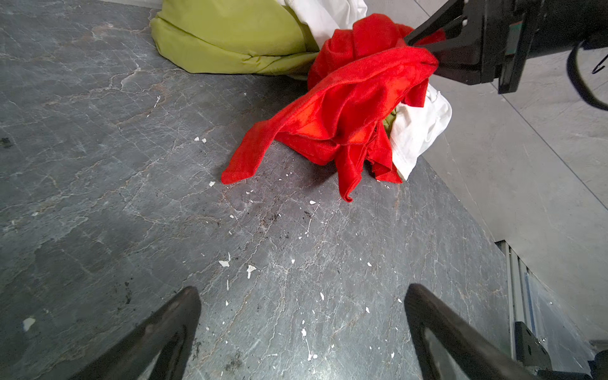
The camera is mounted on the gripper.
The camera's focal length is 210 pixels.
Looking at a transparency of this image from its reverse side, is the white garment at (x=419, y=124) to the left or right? Left
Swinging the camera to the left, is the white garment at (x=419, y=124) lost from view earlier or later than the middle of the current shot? Earlier
